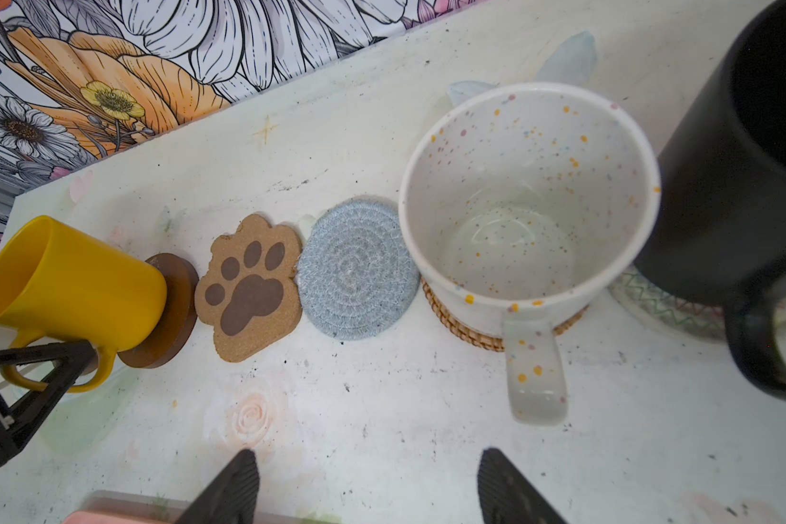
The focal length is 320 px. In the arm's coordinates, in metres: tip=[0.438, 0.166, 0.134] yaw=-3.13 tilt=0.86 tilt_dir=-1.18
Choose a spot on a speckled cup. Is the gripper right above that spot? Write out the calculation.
Speckled cup: at (528, 204)
Spot straight below the gripper: (440, 427)
Gap right in the image ≈ 0.067 m
Gap up in the image ≈ 0.123 m
Image right, in the arm's axes = (cos(yaw), sin(yaw)) = (cos(-3.13), sin(-3.13)) = (-1.000, -0.012)
Image up, in the arm's axes = (-sin(yaw), cos(yaw)) = (0.012, -1.000)
Move = gap right × image right + gap up × image up = 0.067 × (-1.000, -0.012) + 0.123 × (0.012, -1.000) = (-0.066, -0.124) m
New position = tip + move = (0.438, 0.166) + (-0.066, -0.124) = (0.372, 0.042) m
Length of the move = √((-0.066)² + (-0.124)²) = 0.140 m
Lined up (within 0.02 m)? 0.140 ≥ 0.02, so no
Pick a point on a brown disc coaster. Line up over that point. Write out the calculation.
Brown disc coaster: at (172, 317)
Spot straight below the gripper: (440, 427)
Gap right in the image ≈ -0.243 m
Gap up in the image ≈ 0.084 m
Image right, in the arm's axes = (cos(yaw), sin(yaw)) = (cos(-3.13), sin(-3.13)) = (-1.000, -0.012)
Image up, in the arm's axes = (-sin(yaw), cos(yaw)) = (0.012, -1.000)
Move = gap right × image right + gap up × image up = -0.243 × (-1.000, -0.012) + 0.084 × (0.012, -1.000) = (0.244, -0.081) m
New position = tip + move = (0.438, 0.166) + (0.244, -0.081) = (0.682, 0.085) m
Length of the move = √(0.244² + (-0.081)²) = 0.257 m
Lined up to begin with (within 0.02 m)? 0.257 ≥ 0.02, so no
